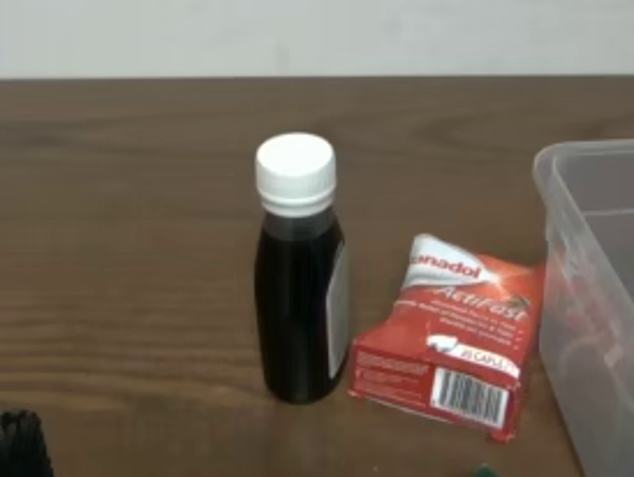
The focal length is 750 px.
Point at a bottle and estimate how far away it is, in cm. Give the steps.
Pixel: (301, 279)
Edges: (255, 267), (345, 267)
Size in the image = 345 - 255 = 90 px
Actual size ≈ 3.6 cm
Distance from the camera = focal length * actual size / size in the image = 750 * 3.6 / 90 = 30.0 cm
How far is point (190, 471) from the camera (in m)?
0.29
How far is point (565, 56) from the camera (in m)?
0.61
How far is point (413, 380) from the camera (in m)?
0.31
